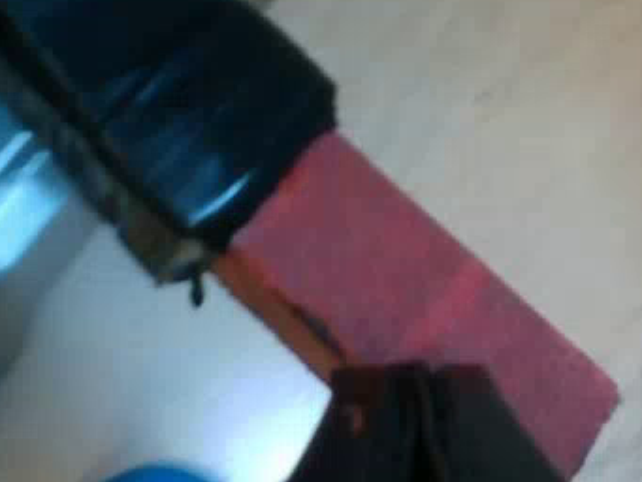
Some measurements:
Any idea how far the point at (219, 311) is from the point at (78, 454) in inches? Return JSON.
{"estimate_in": 2.0}
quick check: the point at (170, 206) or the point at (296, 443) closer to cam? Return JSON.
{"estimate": "point at (170, 206)"}
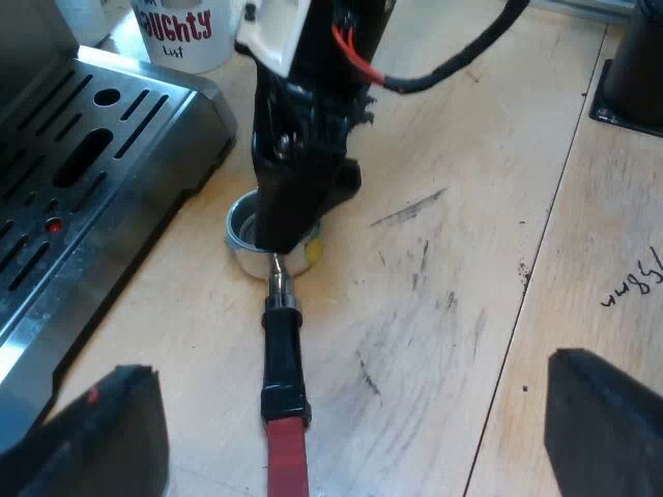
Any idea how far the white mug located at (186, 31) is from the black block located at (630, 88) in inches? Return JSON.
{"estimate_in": 13.9}
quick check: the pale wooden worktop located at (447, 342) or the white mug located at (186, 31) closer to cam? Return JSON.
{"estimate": "pale wooden worktop"}
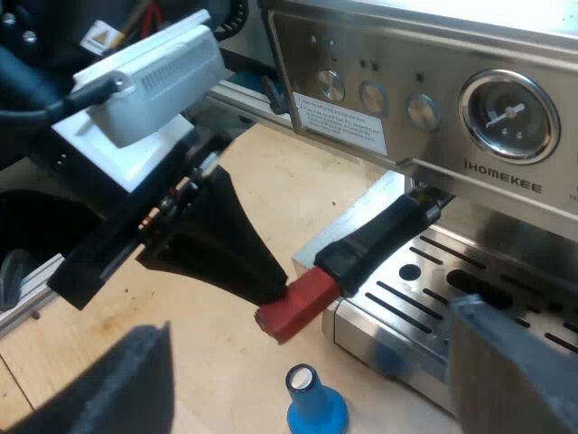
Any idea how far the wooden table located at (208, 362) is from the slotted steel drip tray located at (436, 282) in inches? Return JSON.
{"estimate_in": 9.0}
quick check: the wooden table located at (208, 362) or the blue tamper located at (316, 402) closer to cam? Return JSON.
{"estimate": "blue tamper"}
